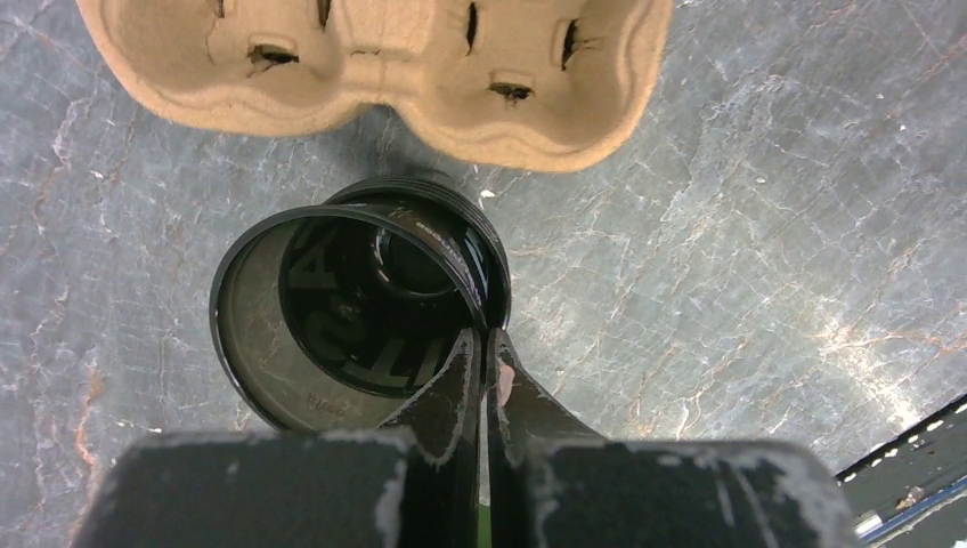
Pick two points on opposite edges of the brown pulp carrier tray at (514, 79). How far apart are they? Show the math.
Physical size ≈ 20.1 cm
Edge pixels: (123, 85), (653, 85)
Size in the image = 653 - 123 = 530 px
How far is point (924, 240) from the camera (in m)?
0.297
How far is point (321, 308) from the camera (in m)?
0.196
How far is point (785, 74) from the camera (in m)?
0.264
